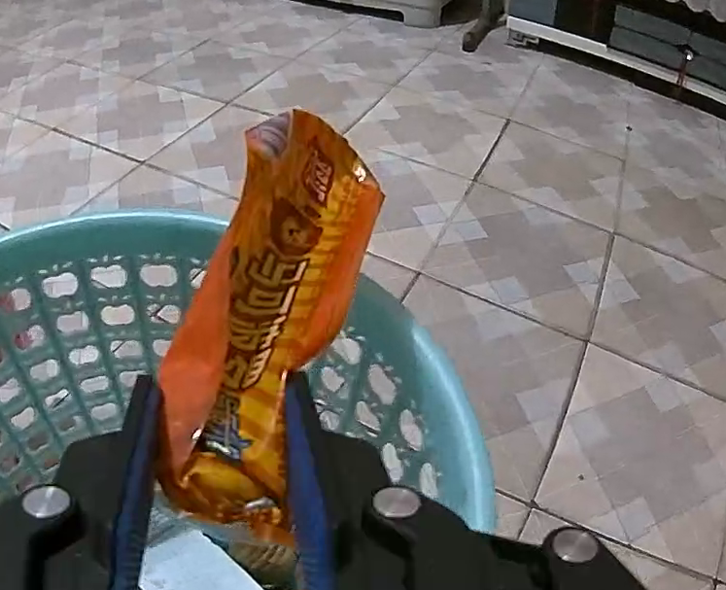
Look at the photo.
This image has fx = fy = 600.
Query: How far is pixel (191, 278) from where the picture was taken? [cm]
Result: ~26.2 cm.
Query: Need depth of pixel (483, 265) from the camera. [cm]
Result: ~101.6 cm.
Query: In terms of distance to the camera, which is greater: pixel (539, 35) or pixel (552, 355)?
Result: Pixel (539, 35).
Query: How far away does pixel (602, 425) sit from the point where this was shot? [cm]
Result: ~80.6 cm.
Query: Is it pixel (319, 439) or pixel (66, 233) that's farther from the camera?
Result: Pixel (66, 233).
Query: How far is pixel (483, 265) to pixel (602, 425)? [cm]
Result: ~34.7 cm.
